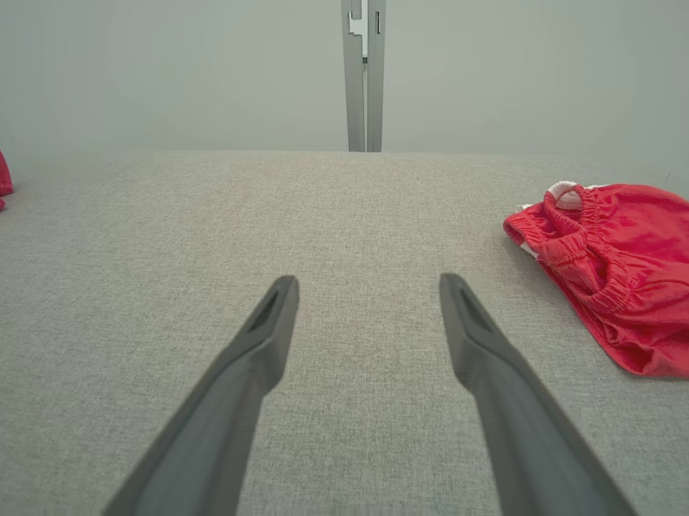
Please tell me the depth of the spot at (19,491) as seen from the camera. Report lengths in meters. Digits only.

0.187

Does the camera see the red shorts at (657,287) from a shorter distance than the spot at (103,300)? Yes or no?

yes

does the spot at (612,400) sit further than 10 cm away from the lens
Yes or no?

yes

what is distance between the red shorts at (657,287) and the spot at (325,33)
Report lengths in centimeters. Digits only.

67.0

